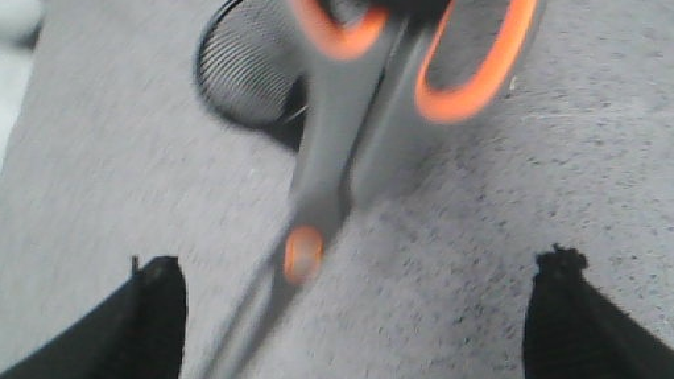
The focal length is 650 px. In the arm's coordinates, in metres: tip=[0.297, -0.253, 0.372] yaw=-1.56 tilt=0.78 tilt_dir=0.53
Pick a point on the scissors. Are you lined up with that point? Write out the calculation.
Scissors: at (376, 107)
Where the gripper would land if it went straight down: (556, 325)
Error right in the picture ≈ -0.014 m
Error up in the picture ≈ 0.053 m
Picture right, in the arm's axes = (cos(yaw), sin(yaw)) = (cos(-1.56), sin(-1.56)) = (0.011, -1.000)
Picture up, in the arm's axes = (-sin(yaw), cos(yaw)) = (1.000, 0.011)
Move = error right × picture right + error up × picture up = -0.014 × (0.011, -1.000) + 0.053 × (1.000, 0.011) = (0.053, 0.015) m
Target = tip + move = (0.297, -0.253) + (0.053, 0.015) = (0.350, -0.238) m
Distance to move = √(0.053² + 0.015²) = 0.055 m
Lined up (within 0.02 m)? 0.055 ≥ 0.02, so no
